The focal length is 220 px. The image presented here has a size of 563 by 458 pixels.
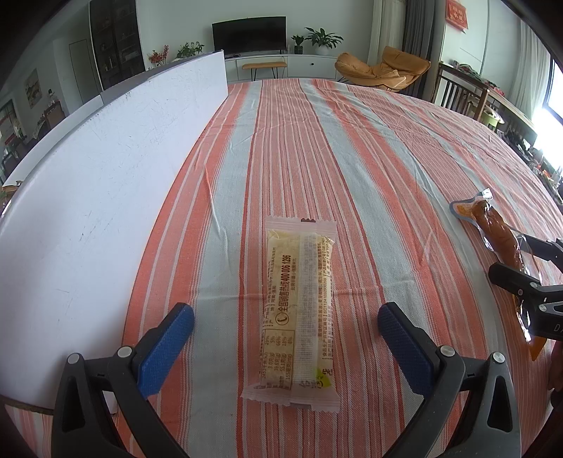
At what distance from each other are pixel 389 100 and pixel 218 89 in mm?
339

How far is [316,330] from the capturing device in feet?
0.291

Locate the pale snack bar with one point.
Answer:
[297, 317]

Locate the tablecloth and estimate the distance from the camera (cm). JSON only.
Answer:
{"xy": [369, 159], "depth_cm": 19.9}

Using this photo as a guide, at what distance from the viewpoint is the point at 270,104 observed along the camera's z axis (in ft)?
0.969

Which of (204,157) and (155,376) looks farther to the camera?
(204,157)

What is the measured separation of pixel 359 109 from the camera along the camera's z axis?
0.958ft

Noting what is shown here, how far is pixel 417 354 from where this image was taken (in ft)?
0.208

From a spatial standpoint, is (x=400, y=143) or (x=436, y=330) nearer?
(x=436, y=330)

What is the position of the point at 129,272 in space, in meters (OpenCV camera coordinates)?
(-0.102, 0.020, 0.114)

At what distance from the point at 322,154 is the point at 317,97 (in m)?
0.206

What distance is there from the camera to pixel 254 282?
0.402 feet

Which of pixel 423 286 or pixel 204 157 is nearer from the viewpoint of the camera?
pixel 423 286

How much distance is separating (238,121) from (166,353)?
11.05 inches

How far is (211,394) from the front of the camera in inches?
3.33

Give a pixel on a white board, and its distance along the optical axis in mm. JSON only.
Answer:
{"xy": [106, 197], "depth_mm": 90}

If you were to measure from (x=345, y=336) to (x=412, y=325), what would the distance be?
0.120 feet

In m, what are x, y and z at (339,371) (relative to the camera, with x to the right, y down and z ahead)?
(0.027, 0.064, 0.092)

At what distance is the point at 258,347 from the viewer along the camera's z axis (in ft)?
0.330

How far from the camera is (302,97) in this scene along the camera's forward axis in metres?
0.320
